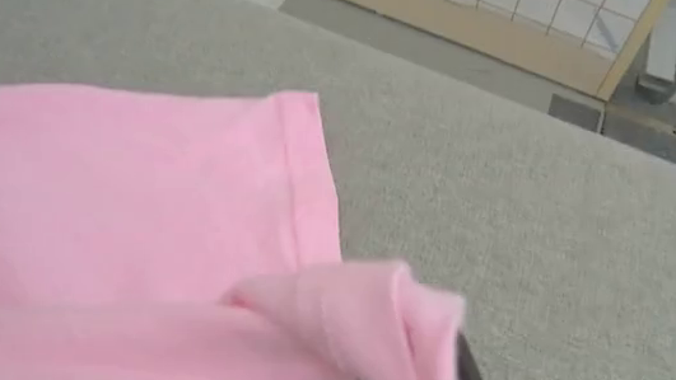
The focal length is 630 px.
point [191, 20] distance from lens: 0.362 meters
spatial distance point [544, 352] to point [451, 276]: 0.051 meters
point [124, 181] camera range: 0.277 meters
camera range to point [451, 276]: 0.269 meters
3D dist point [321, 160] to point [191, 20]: 0.122 meters
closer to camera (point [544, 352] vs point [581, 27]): point [544, 352]
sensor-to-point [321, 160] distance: 0.299 meters
